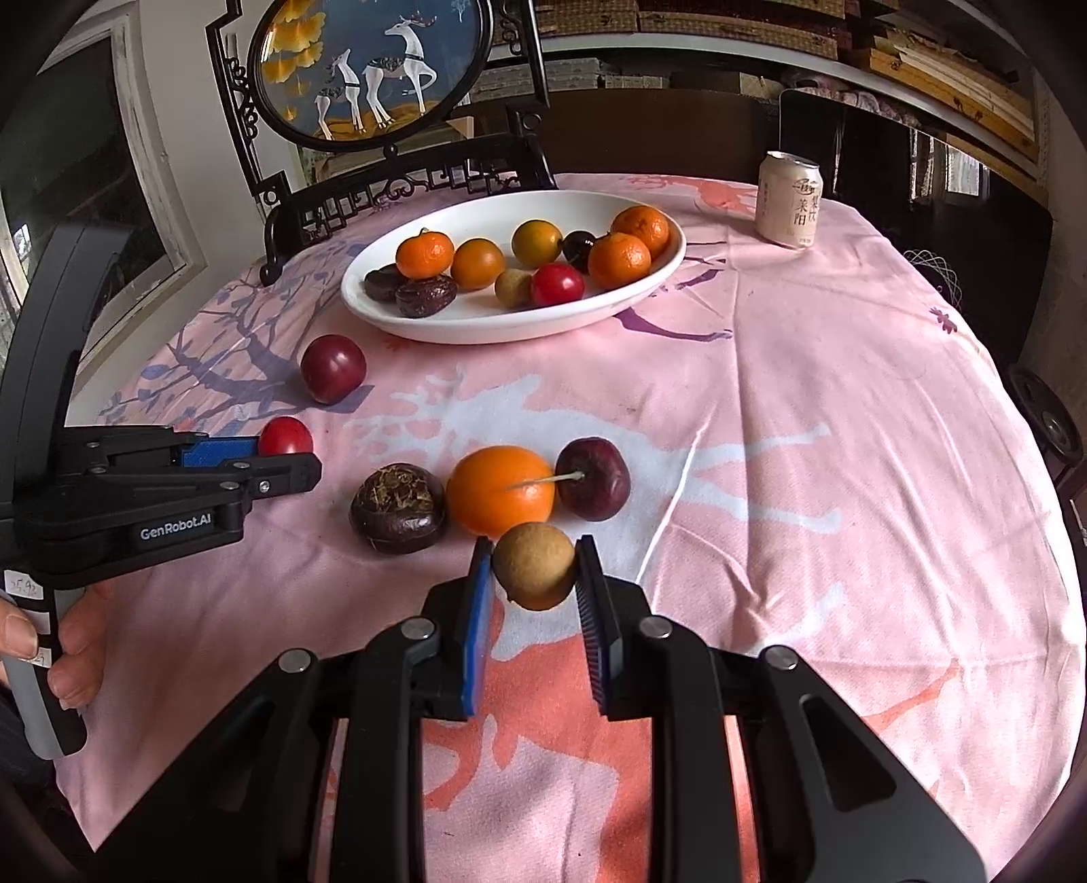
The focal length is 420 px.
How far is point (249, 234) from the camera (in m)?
1.057
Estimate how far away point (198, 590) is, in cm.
15.1
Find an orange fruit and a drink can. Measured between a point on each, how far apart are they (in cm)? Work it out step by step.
Orange fruit: at (484, 501), depth ≈ 14.4 cm
Drink can: at (790, 182), depth ≈ 27.2 cm
Offset across the image ≈ 35.6 cm
Depth offset = 27.2 − 14.4 = 12.8 cm
Total distance = √(offset across the image² + depth offset²) = √(35.6² + 12.8²) = 37.8 cm
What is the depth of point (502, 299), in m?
0.251
